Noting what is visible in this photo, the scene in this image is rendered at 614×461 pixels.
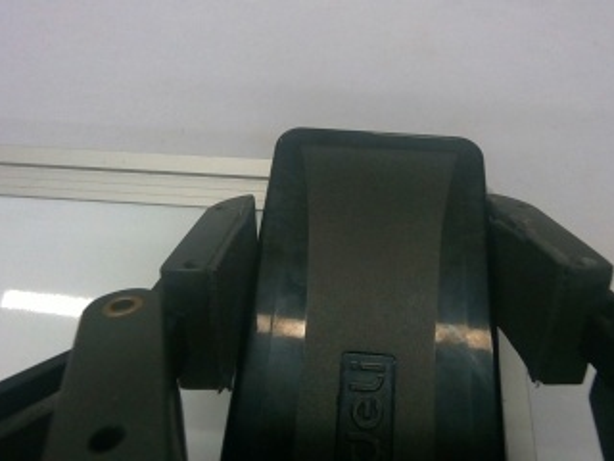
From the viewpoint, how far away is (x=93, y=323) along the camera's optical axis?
6.5 centimetres

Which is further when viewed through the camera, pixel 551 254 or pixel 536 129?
pixel 536 129

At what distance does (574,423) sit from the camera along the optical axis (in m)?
0.106

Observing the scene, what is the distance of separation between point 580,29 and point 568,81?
0.033 m

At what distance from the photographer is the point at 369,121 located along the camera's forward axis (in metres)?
0.153

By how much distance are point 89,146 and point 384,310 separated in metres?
0.128

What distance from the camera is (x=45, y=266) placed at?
0.127 m

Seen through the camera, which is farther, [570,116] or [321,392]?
[570,116]

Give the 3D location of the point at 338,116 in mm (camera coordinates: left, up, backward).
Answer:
(-12, 43, -155)

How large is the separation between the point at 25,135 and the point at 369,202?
13.7cm

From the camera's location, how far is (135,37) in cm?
17.8

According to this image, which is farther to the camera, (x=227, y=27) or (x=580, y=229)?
(x=227, y=27)

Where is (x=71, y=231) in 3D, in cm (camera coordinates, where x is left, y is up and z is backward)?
(7.1, 0.0, -13.1)

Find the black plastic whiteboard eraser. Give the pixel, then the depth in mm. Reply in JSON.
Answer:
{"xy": [377, 296], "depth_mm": 79}

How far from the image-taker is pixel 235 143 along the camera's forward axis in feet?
0.498

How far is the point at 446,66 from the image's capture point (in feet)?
0.540

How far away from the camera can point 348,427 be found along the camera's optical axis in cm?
6.8

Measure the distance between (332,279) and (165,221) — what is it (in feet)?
0.225
